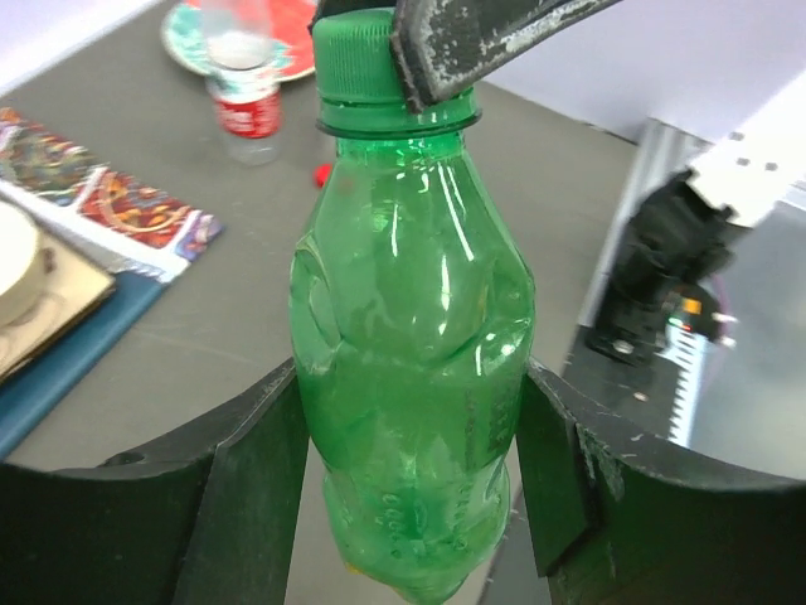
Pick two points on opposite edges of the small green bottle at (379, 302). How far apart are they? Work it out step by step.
Real size ≈ 6.0 cm
Edge pixels: (289, 302), (534, 302)
Size in the image = 534 − 289 = 245 px
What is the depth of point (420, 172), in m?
0.099
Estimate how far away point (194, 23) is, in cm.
65.7
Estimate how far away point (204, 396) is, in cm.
42.2
